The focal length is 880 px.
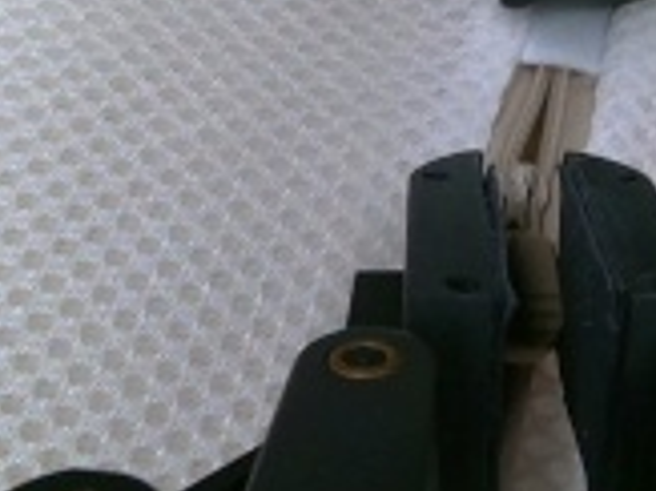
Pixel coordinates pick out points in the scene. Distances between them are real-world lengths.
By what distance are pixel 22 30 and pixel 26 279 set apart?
3.8cm

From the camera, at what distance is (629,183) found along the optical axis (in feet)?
0.27

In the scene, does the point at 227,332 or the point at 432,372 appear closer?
the point at 432,372

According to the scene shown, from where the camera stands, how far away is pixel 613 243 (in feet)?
0.23

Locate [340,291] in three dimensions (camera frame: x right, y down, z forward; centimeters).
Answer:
(0.2, 0.6, 11.7)

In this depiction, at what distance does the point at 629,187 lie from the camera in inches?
3.21

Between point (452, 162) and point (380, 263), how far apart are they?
0.03 metres

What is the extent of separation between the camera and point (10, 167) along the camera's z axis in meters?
0.13

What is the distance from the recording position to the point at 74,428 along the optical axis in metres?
0.11

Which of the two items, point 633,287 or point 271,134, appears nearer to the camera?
point 633,287

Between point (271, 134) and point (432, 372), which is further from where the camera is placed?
point (271, 134)

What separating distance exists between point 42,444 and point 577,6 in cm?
9.3

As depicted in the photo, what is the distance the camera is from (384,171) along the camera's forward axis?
12.3cm

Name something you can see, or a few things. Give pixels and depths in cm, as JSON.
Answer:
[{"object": "zipper slider", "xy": [533, 295], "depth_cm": 8.7}]

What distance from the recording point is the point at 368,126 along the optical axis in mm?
126

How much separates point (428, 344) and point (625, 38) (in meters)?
0.08

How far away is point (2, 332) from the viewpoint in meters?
0.12

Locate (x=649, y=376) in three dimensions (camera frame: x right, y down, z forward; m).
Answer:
(0.024, 0.010, 0.063)
